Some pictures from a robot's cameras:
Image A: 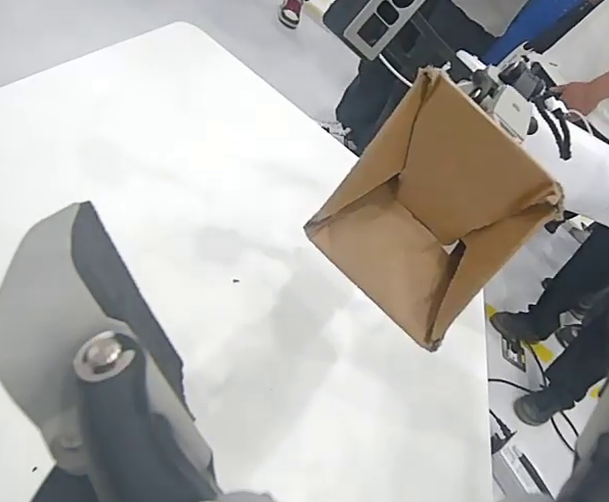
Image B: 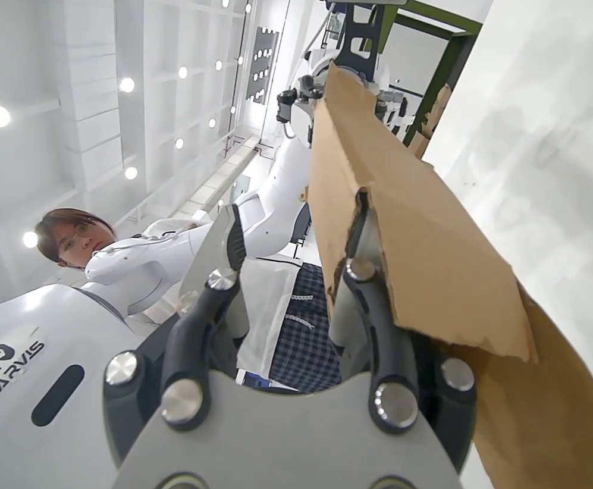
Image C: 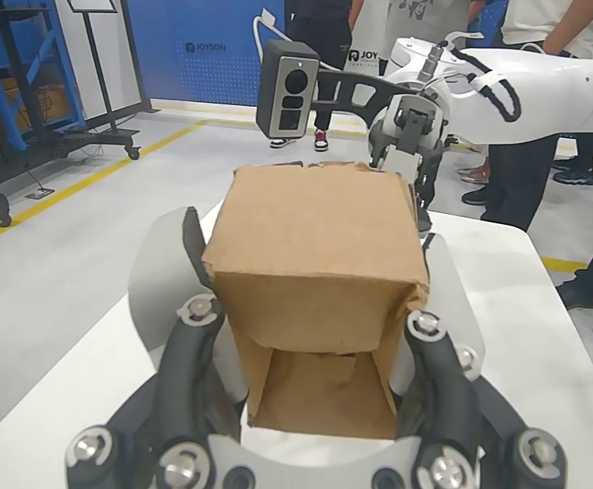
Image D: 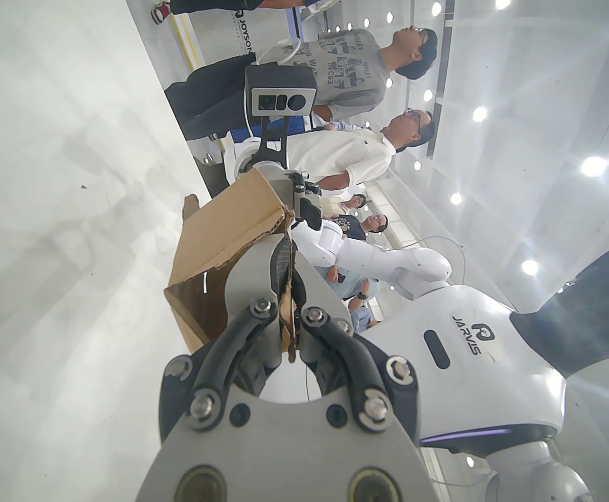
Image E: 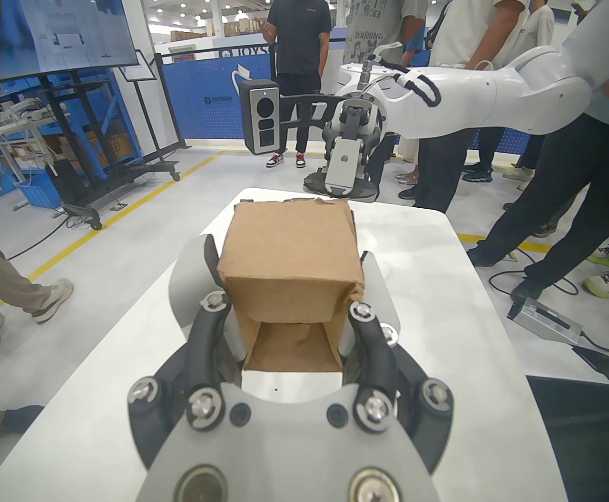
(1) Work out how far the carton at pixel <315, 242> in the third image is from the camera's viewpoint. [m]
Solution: 0.104 m
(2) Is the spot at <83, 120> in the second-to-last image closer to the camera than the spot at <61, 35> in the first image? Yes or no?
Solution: Yes
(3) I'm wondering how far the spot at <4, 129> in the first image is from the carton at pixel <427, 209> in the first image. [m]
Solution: 0.376 m
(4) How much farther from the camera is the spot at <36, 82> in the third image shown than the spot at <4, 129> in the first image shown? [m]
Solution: 2.035 m
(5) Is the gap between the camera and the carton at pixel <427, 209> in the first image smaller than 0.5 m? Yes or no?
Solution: Yes
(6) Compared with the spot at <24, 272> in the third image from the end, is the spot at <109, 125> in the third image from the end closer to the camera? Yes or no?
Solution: No
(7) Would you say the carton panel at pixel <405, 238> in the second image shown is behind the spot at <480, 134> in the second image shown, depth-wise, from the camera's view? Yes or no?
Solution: No
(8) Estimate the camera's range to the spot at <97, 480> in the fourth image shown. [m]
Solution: 0.196 m
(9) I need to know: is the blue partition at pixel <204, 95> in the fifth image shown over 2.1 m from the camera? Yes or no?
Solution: Yes
